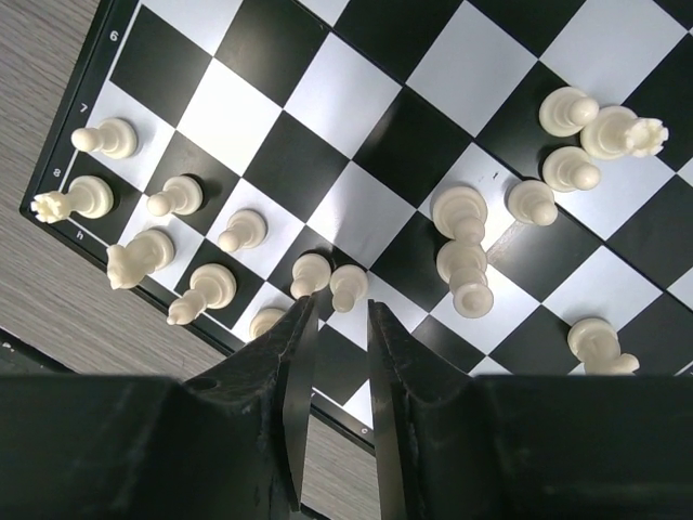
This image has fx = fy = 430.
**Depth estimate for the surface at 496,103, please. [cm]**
14.6 cm or so.

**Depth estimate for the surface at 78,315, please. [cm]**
22.3 cm or so.

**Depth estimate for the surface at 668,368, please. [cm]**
17.0 cm or so.

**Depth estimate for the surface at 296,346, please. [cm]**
9.9 cm or so.

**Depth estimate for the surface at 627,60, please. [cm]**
13.6 cm or so.

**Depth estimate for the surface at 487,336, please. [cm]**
17.6 cm or so.

